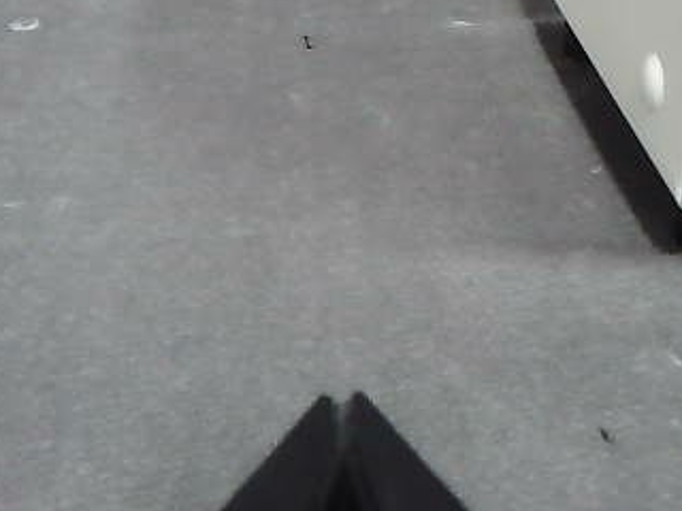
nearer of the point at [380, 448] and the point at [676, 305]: the point at [380, 448]
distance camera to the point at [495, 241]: 13 in
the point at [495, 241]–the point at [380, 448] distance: 10 in
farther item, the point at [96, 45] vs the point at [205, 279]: the point at [96, 45]
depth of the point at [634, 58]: 13 in
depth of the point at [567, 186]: 14 in
